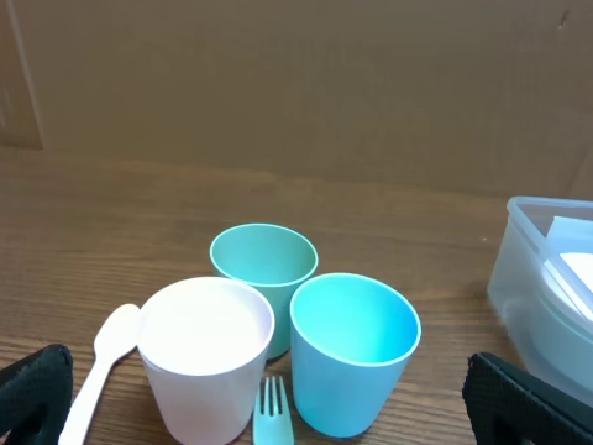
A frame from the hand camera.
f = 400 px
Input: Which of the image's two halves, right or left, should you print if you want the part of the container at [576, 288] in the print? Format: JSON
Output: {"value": "right"}
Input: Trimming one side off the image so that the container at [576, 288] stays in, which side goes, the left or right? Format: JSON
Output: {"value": "left"}
